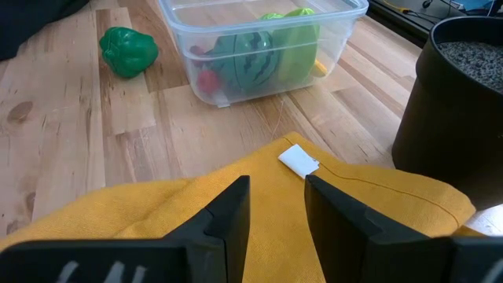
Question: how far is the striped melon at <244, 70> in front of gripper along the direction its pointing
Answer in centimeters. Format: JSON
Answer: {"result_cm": 13.5}

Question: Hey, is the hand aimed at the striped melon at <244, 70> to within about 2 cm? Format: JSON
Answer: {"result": false}

